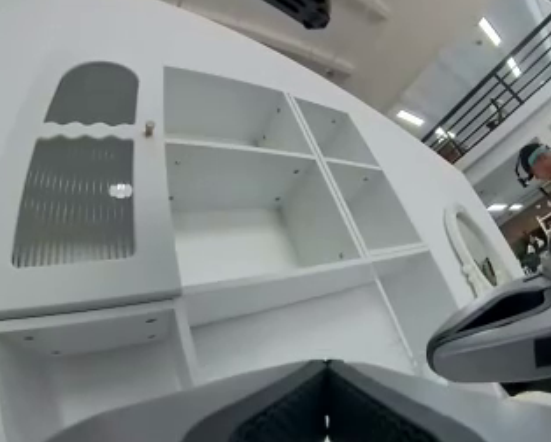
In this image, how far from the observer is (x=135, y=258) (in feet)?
1.231

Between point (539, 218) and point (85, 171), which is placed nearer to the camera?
point (85, 171)

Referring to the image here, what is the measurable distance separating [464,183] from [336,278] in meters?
2.134

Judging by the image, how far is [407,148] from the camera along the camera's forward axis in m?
1.793

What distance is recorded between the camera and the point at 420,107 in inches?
198.91

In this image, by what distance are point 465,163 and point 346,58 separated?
3.223 m

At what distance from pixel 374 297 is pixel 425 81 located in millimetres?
5437

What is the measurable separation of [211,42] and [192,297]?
60.89 inches

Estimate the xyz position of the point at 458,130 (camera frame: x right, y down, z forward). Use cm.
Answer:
(323.7, -169.9, 396.3)

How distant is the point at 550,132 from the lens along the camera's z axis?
228.7cm

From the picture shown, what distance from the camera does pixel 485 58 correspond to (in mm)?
3956

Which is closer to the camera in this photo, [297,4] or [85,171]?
[297,4]

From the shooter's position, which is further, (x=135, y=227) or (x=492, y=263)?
(x=492, y=263)

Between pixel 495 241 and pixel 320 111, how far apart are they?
5.828 feet

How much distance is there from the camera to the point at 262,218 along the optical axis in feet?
2.765

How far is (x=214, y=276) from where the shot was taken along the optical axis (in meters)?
0.681

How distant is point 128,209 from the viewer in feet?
1.363

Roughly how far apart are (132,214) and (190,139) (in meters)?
0.586

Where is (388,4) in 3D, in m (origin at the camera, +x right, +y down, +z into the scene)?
(1.916, -4.074, 3.863)

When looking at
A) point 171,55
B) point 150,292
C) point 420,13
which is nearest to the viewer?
point 150,292

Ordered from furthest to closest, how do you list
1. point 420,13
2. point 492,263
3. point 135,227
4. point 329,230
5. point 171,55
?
point 420,13 > point 492,263 > point 171,55 > point 329,230 > point 135,227

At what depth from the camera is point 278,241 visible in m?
0.819

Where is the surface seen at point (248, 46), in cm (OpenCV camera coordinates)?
(-20.4, -112.5, 157.0)
